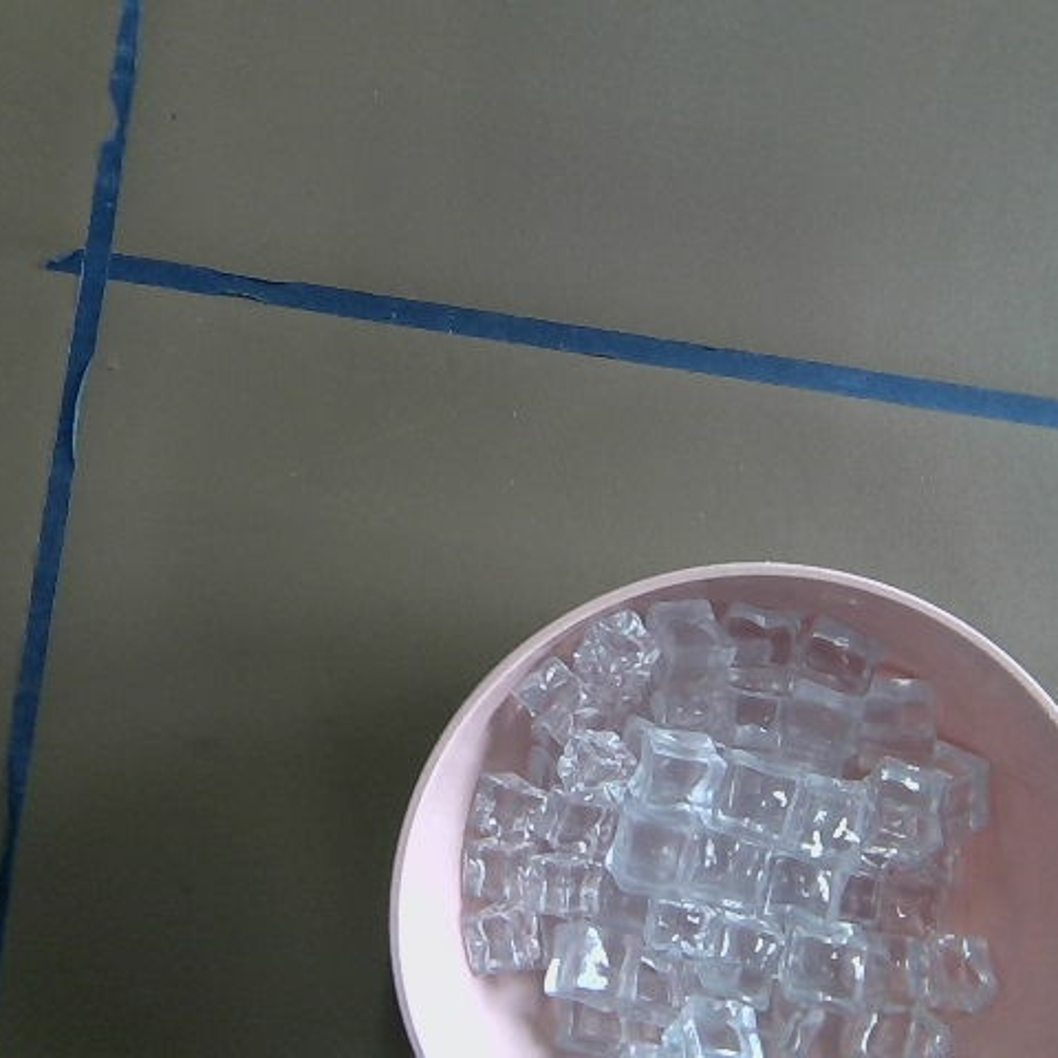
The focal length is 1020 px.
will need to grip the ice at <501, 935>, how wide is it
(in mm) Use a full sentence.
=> The physical width of the ice at <501, 935> comes out to 23 mm.
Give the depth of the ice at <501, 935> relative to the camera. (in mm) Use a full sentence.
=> The ice at <501, 935> has a depth from the camera of 330 mm.
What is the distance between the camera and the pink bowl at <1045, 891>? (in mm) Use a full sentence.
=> In this image, the depth of the pink bowl at <1045, 891> is roughly 302 mm.
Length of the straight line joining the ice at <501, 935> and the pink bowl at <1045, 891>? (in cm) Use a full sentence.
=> A straight line from the ice at <501, 935> to the pink bowl at <1045, 891> would be 16.6 cm long.
